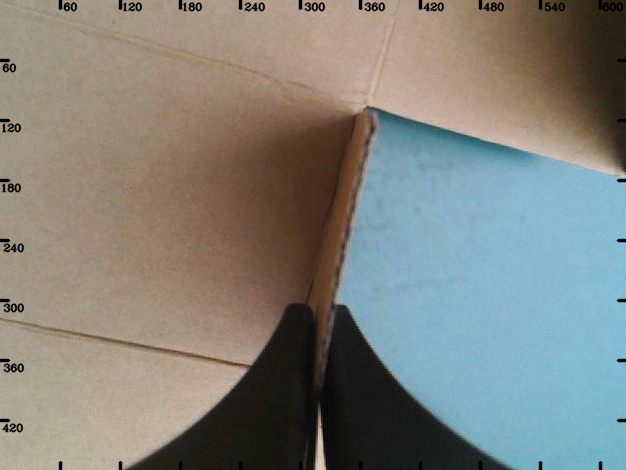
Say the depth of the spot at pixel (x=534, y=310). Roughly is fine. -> The estimated depth of the spot at pixel (x=534, y=310) from the camera is 22 cm.
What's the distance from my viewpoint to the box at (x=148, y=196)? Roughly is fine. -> The scene depth at the box at (x=148, y=196) is 17 cm.
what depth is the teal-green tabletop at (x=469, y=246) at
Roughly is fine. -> The distance from the camera to the teal-green tabletop at (x=469, y=246) is 20 cm.
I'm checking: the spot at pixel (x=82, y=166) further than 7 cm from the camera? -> Yes.
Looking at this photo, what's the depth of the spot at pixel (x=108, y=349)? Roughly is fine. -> The spot at pixel (x=108, y=349) sits 18 cm from the camera.
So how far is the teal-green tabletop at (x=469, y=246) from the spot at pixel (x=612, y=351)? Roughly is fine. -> Between the teal-green tabletop at (x=469, y=246) and the spot at pixel (x=612, y=351), the distance is 9 cm.
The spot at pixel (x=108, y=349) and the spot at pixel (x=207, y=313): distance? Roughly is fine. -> As the crow flies, the spot at pixel (x=108, y=349) to the spot at pixel (x=207, y=313) is 4 cm.
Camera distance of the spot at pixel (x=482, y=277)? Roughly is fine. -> The spot at pixel (x=482, y=277) appears at a camera distance of 21 cm.
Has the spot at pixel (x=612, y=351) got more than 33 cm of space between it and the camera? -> No.
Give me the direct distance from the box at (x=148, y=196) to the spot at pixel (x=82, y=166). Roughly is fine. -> The box at (x=148, y=196) and the spot at pixel (x=82, y=166) sit about 2 cm from each other.
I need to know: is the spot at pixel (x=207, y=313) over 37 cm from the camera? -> No.
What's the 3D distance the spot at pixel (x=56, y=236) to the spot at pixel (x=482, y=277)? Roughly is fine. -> The 3D distance between the spot at pixel (x=56, y=236) and the spot at pixel (x=482, y=277) comes to 17 cm.
